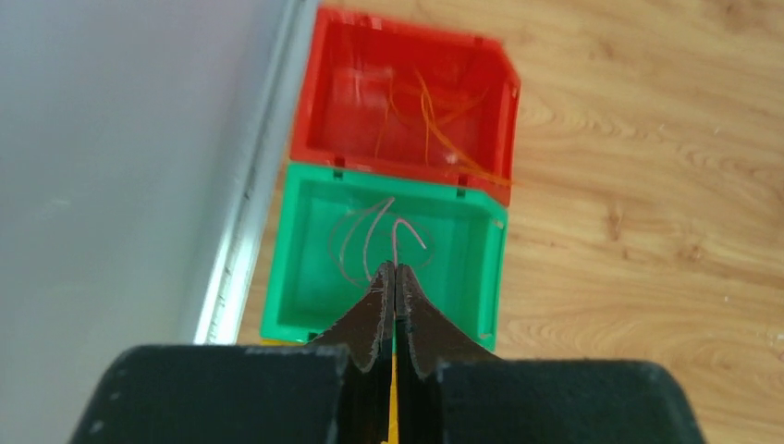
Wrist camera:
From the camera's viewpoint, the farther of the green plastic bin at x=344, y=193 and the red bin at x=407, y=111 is the red bin.
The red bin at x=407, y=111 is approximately 11.7 cm in width.
